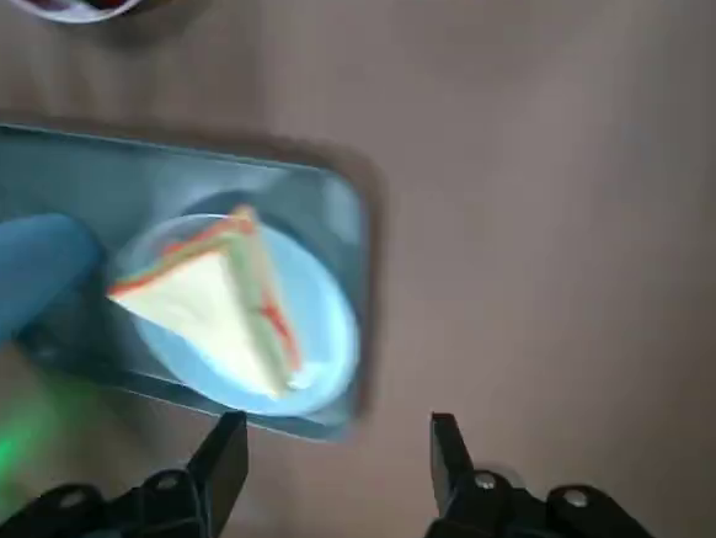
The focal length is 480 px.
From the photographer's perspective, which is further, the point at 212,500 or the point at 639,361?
the point at 639,361

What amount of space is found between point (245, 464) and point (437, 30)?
0.784 feet

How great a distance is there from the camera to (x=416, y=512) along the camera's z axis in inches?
18.42

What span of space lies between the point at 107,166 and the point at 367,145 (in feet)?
0.661

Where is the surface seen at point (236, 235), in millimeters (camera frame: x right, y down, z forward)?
(-72, -20, 286)

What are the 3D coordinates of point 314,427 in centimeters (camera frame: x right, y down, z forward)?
(-3.9, 14.1, 42.6)

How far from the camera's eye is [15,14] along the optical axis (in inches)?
12.76

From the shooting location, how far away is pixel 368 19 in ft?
0.883

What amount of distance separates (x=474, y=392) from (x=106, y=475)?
0.471 metres

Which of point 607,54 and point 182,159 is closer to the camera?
point 607,54

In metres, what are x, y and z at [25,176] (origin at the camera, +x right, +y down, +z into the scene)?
(-0.267, -0.074, 0.384)

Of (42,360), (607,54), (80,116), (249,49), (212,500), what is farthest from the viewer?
(42,360)

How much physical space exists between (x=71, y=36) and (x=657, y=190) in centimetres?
38.8

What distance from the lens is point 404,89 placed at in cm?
28.2

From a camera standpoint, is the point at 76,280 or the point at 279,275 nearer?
the point at 279,275

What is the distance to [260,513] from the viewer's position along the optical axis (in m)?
0.538

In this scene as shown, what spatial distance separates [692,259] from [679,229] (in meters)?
0.022

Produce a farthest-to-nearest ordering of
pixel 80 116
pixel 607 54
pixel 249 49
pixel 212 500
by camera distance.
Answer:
1. pixel 80 116
2. pixel 249 49
3. pixel 607 54
4. pixel 212 500

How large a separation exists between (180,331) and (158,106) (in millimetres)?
156

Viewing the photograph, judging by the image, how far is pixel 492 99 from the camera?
272mm

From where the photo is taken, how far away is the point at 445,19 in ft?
0.850

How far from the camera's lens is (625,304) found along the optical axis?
1.018ft

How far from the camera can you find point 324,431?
0.423m
